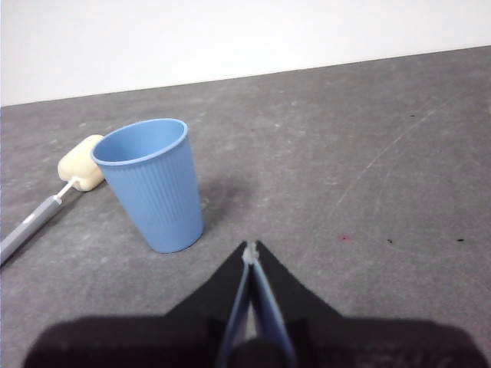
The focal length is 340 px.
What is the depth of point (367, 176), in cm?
36.9
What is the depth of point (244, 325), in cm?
10.9
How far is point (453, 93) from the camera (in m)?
0.50
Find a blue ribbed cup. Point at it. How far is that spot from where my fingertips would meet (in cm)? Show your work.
Where the fingertips would meet: at (251, 249), depth ~ 13.4 cm
Blue ribbed cup: at (143, 159), depth ~ 26.0 cm
Forward = object depth - fingertip depth = 26.0 - 13.4 = 12.6 cm
Right of the fingertips ~ -8.1 cm
Down from the fingertips ~ -4.4 cm
Total distance = sqrt(forward**2 + right**2 + down**2) = sqrt(12.6**2 + (-8.1)**2 + (-4.4)**2) = 15.6 cm
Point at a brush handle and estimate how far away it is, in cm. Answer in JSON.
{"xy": [47, 210], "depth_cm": 39.6}
